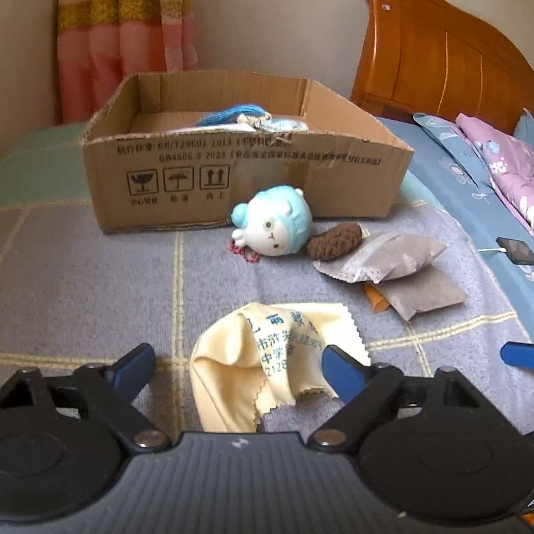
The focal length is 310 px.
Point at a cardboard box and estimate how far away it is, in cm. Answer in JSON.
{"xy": [243, 177], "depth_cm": 20.2}
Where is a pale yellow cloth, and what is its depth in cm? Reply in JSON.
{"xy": [263, 361], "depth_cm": 12.4}
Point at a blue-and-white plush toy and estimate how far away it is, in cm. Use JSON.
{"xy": [277, 223], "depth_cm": 18.6}
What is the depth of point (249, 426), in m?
0.120
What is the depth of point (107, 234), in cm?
21.5
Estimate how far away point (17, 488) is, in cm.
3.5
